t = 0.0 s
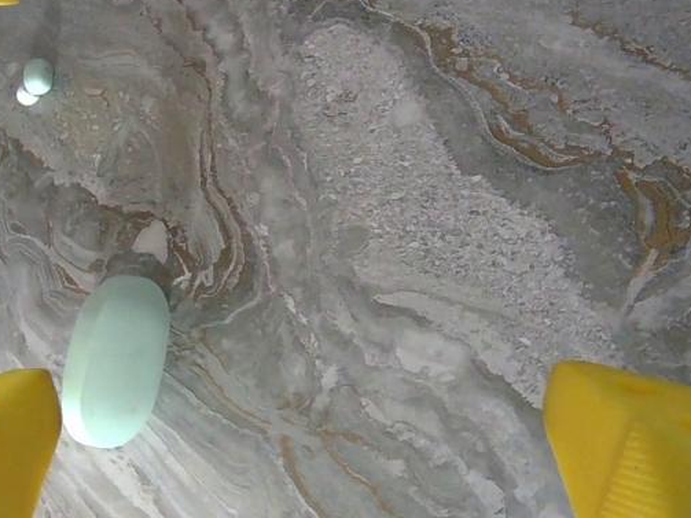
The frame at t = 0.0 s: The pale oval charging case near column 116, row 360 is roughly 37 mm across.
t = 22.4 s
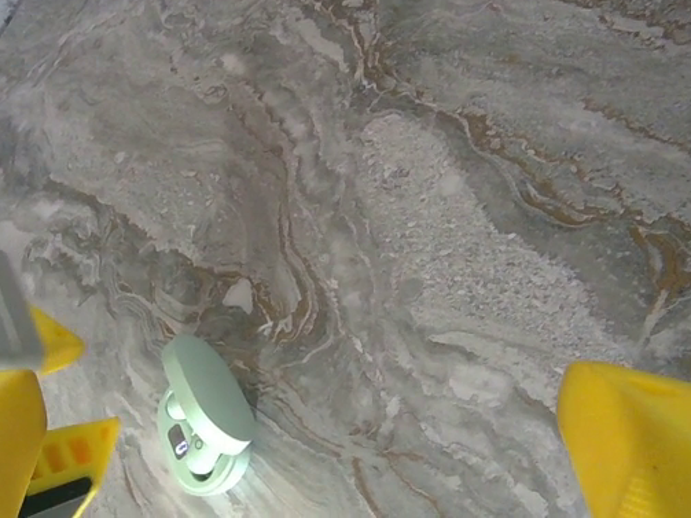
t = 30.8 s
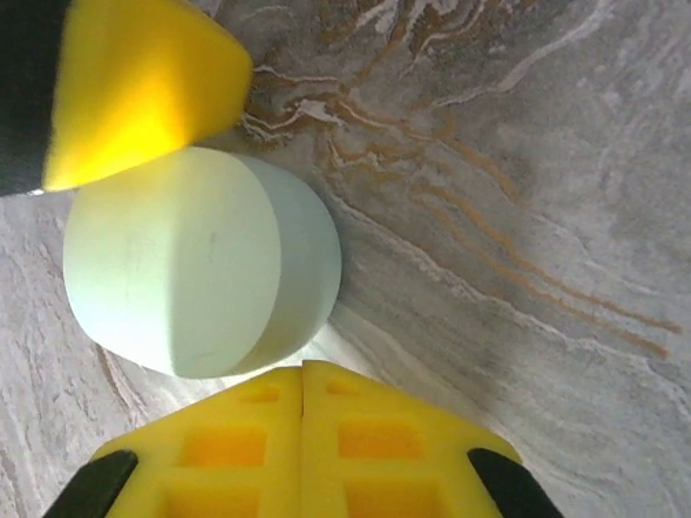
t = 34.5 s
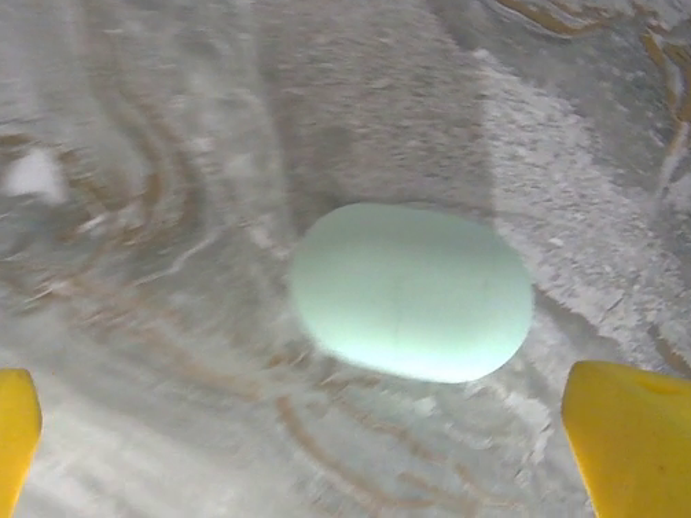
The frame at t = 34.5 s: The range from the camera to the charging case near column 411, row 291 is 129 mm.
